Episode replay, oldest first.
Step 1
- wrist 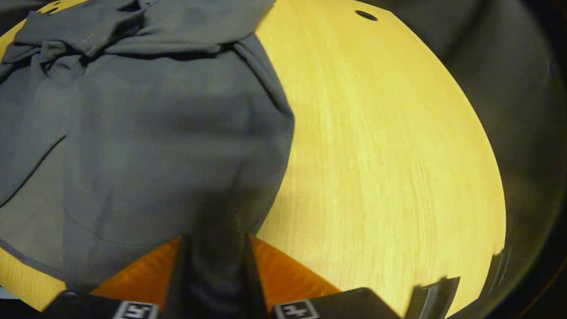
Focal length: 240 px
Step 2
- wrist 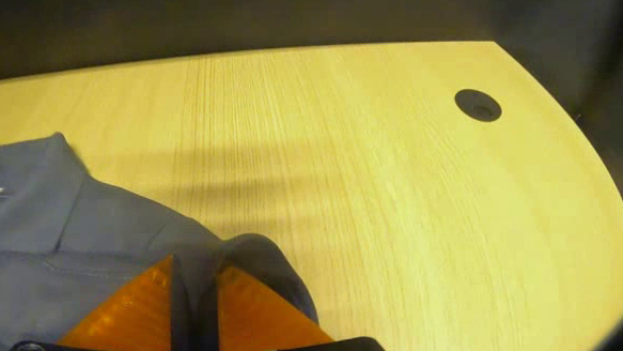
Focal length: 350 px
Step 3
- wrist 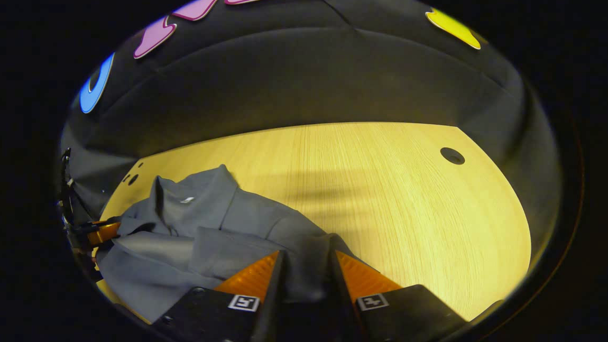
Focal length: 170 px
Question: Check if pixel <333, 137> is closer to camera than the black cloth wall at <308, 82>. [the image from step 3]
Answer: no

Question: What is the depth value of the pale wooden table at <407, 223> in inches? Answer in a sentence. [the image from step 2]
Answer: The z-distance from the camera to the pale wooden table at <407, 223> is 9.1 inches.

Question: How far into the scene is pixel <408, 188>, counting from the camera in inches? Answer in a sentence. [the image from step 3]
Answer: The camera sees pixel <408, 188> at a depth of 7.3 inches.

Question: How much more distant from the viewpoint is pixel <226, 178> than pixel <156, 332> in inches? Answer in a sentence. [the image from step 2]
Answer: Subtracting the depth of pixel <156, 332> from that of pixel <226, 178> gives 6.3 inches.

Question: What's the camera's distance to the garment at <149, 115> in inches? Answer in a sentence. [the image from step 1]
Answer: Looking through the camera, the garment at <149, 115> is about 6.9 inches away.

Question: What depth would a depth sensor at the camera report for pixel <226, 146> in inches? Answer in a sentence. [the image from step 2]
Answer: Pixel <226, 146> sits 10.5 inches from the camera.

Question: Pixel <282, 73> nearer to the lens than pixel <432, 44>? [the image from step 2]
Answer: yes

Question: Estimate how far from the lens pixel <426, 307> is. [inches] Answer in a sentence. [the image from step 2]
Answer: Pixel <426, 307> sits 7.5 inches from the camera.

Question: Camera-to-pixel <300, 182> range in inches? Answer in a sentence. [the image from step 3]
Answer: The range from the camera to pixel <300, 182> is 8.9 inches.

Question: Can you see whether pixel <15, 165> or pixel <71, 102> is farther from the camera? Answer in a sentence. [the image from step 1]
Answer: Of pixel <15, 165> and pixel <71, 102>, the one farther from the camera is pixel <71, 102>.

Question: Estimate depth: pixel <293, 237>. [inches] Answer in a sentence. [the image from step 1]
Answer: Pixel <293, 237> sits 6.1 inches from the camera.

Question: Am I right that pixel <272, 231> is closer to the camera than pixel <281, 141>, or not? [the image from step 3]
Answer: yes

